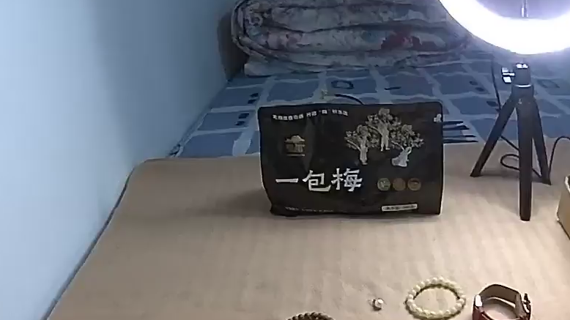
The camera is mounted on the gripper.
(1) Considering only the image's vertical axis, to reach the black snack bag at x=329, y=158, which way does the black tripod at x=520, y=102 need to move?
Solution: down
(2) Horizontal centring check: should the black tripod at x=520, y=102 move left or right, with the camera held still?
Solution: left
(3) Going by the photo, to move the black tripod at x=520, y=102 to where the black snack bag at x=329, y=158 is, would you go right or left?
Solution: left
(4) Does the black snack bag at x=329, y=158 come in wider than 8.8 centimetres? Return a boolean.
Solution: true
